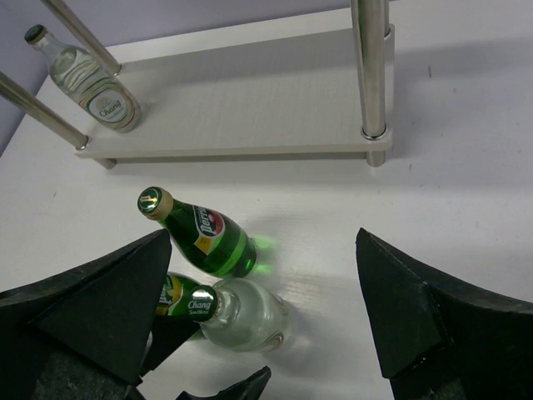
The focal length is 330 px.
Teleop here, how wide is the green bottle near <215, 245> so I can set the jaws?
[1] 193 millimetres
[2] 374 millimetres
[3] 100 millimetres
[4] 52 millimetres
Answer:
4
